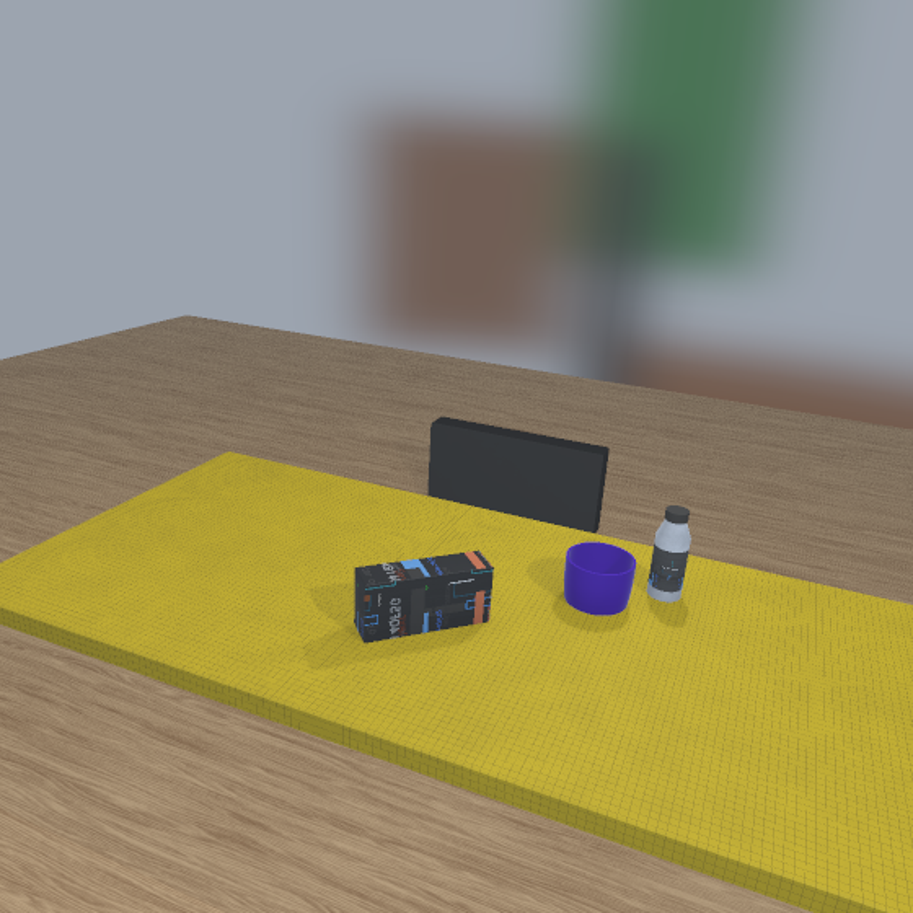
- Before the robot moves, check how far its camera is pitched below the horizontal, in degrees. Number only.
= 21
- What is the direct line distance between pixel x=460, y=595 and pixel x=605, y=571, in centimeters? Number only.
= 23.3
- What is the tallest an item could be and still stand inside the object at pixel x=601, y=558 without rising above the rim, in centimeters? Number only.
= 5.7
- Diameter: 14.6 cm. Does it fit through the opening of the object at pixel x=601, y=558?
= No
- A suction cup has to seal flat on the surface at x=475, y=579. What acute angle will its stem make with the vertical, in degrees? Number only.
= 89
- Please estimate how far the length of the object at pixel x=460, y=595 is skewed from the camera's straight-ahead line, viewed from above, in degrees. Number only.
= 67
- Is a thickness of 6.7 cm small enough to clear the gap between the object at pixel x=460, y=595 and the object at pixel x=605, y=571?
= Yes
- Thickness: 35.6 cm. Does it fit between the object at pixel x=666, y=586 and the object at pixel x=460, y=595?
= No
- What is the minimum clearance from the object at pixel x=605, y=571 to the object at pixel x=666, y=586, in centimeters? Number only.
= 3.1
